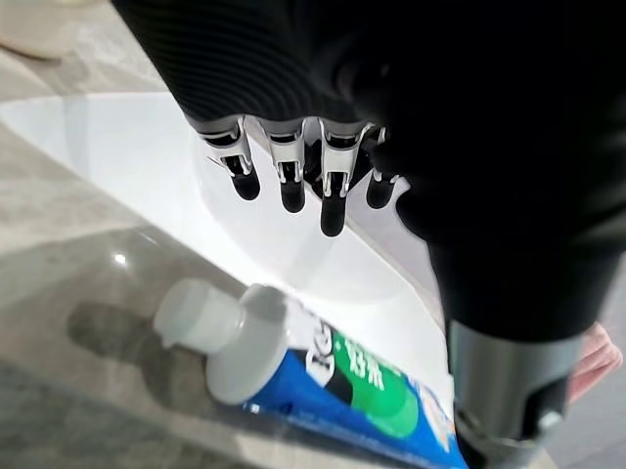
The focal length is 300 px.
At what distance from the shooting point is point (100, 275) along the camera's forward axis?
0.392ft

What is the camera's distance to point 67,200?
0.122m

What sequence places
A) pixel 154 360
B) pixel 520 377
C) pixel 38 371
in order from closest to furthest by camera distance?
pixel 520 377 → pixel 38 371 → pixel 154 360

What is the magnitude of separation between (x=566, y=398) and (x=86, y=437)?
0.137m

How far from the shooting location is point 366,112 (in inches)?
2.48

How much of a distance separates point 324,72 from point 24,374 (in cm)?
11.7

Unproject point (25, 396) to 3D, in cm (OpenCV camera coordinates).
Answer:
(-8.5, 4.1, 8.8)

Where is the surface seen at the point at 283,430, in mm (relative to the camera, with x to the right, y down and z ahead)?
(-18, 88, 153)

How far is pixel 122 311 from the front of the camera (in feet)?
0.394

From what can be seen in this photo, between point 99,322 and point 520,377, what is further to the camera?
point 99,322

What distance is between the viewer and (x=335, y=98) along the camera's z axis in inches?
2.83

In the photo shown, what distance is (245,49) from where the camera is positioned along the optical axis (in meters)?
0.066

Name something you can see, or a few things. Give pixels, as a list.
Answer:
- white cap (195, 318)

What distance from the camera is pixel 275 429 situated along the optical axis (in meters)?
0.149

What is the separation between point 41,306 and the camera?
3.94 inches

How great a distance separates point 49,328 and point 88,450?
0.132 feet

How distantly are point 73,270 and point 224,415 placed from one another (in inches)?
3.24

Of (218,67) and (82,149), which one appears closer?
(218,67)
